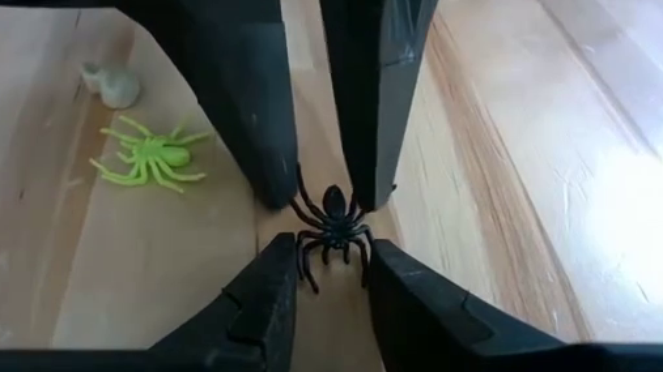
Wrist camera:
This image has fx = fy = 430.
Is pixel [600, 58] more than 100 mm from where the picture was taken? True or false?
True
Tell me which of pixel [230, 213] and pixel [518, 75] is more distant from the lens. Tell me briefly.
Between pixel [230, 213] and pixel [518, 75], the more distant from the lens is pixel [518, 75].
How far does pixel [126, 84] lie from the point of view of this shot? Tell me briefly.
Pixel [126, 84] appears at a camera distance of 133 mm.
What distance separates pixel [115, 264] from the camera? Tell me briefly.
The estimated depth of pixel [115, 264] from the camera is 102 mm.
